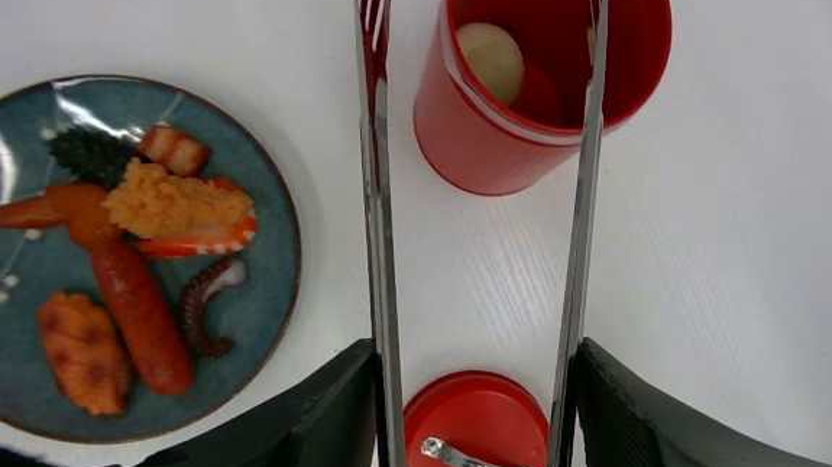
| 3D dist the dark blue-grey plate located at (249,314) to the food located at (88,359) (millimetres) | 88 |
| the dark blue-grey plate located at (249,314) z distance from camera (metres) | 0.343 |
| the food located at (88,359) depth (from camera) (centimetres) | 31.3 |
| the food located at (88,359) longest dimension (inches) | 3.0 |
